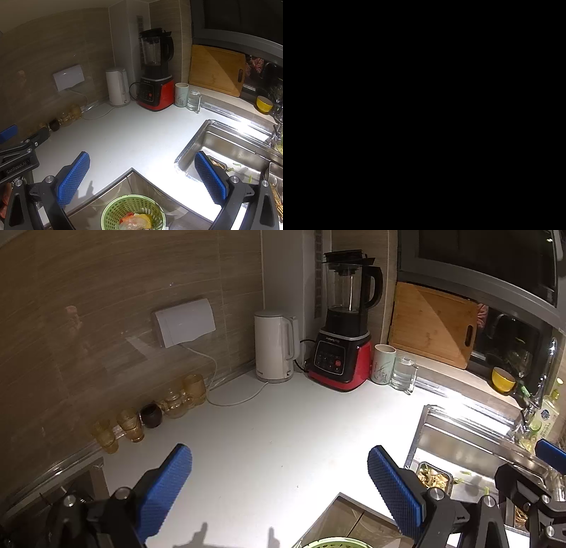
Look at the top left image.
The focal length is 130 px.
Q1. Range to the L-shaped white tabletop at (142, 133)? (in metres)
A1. 0.612 m

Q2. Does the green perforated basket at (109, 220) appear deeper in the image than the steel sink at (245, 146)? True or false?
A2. false

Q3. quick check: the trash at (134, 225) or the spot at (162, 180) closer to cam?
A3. the spot at (162, 180)

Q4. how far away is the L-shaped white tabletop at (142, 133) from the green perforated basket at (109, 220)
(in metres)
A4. 0.463 m

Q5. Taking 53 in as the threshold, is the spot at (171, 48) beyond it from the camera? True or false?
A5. false

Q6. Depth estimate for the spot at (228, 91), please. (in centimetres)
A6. 69.9 cm

